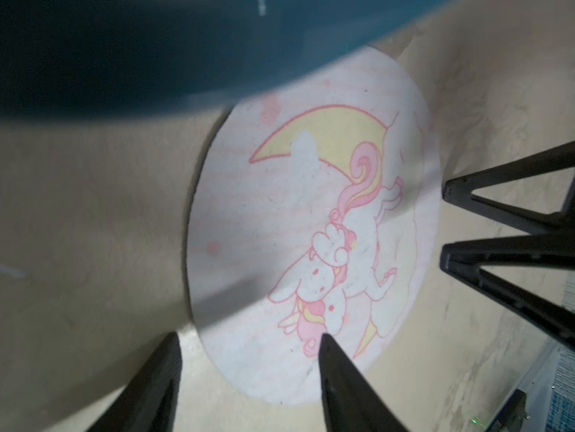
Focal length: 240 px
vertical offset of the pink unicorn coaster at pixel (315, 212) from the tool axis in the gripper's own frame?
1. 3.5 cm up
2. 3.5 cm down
1.

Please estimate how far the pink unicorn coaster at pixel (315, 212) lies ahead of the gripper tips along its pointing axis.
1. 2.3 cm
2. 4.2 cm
2.

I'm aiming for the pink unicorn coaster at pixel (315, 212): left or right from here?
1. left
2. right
2.

